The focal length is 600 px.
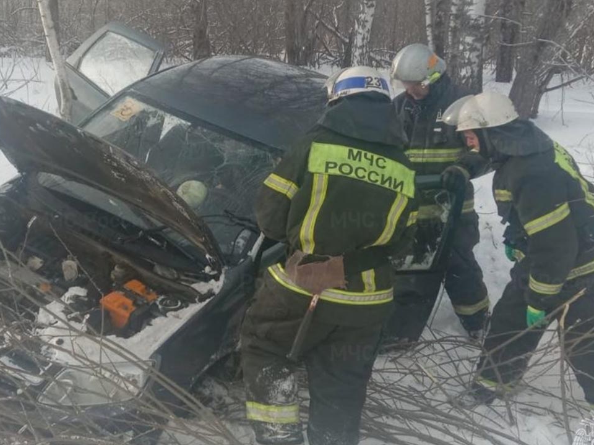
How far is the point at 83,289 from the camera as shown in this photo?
2.84 metres

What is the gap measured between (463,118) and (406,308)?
1.05m

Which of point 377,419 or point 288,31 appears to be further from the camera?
point 288,31

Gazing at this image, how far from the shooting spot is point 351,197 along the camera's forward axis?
7.66 feet

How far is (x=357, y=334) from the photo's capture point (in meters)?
2.53

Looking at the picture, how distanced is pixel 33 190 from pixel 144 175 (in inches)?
42.6

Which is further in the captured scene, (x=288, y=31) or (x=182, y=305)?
(x=288, y=31)

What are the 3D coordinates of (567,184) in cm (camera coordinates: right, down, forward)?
(123, -17, 279)

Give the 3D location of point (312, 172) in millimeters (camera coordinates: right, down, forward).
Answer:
(60, -192, 2330)

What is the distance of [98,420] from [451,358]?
202 centimetres

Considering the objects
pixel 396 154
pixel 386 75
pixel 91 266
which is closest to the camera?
pixel 396 154

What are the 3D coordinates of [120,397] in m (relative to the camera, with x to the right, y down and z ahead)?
(-0.69, 0.68, 2.31)

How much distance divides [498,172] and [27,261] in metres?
2.37

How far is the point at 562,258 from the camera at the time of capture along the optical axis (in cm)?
277

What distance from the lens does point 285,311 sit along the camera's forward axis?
2.49m

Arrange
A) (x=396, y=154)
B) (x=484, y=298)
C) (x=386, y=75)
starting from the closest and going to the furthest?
(x=396, y=154) → (x=484, y=298) → (x=386, y=75)

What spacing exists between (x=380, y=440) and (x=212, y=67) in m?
2.38

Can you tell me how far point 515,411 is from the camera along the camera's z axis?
3237 mm

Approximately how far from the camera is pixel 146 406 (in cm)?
230

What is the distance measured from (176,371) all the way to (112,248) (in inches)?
30.3

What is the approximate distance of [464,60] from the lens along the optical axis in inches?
261

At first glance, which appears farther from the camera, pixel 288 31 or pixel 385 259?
pixel 288 31

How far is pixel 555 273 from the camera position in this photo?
2786 millimetres
